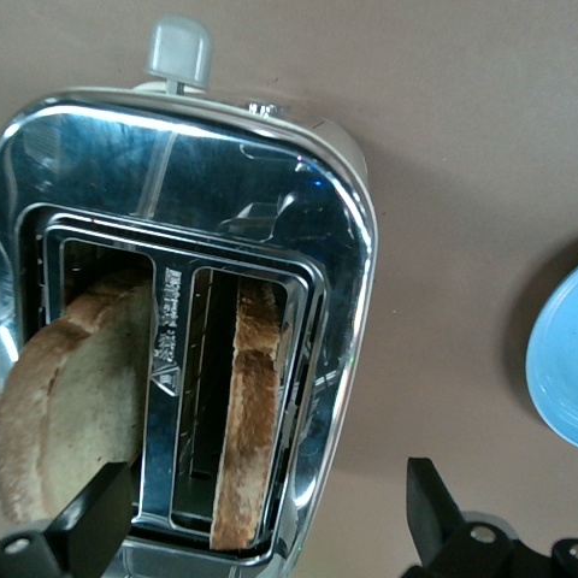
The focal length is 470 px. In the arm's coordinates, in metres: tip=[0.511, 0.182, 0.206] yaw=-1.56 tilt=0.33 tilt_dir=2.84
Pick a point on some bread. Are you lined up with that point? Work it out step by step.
Bread: at (253, 403)
Where the gripper would land: (273, 464)
Offset right in the image ~ -0.007 m
Offset up in the image ~ 0.024 m
Image right, in the arm's axes = (cos(yaw), sin(yaw)) = (cos(-1.56), sin(-1.56)) = (0.011, -1.000)
Image up, in the arm's axes = (-sin(yaw), cos(yaw)) = (1.000, 0.011)
Move = offset right * image right + offset up * image up = -0.007 * (0.011, -1.000) + 0.024 * (1.000, 0.011) = (0.024, 0.007) m
New position = tip + move = (0.511, 0.182) + (0.024, 0.007) = (0.535, 0.189) m
Length of the move = sqrt(0.024**2 + 0.007**2) = 0.025 m
Lined up (within 0.02 m)? 0.025 >= 0.02, so no
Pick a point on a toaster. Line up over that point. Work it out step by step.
Toaster: at (194, 186)
Where the gripper would land: (273, 464)
Offset right in the image ~ -0.029 m
Offset up in the image ~ 0.093 m
Image right, in the arm's axes = (cos(yaw), sin(yaw)) = (cos(-1.56), sin(-1.56)) = (0.011, -1.000)
Image up, in the arm's axes = (-sin(yaw), cos(yaw)) = (1.000, 0.011)
Move = offset right * image right + offset up * image up = -0.029 * (0.011, -1.000) + 0.093 * (1.000, 0.011) = (0.093, 0.030) m
New position = tip + move = (0.511, 0.182) + (0.093, 0.030) = (0.604, 0.212) m
Length of the move = sqrt(0.093**2 + 0.030**2) = 0.098 m
Lined up already (within 0.02 m)? 0.098 >= 0.02, so no
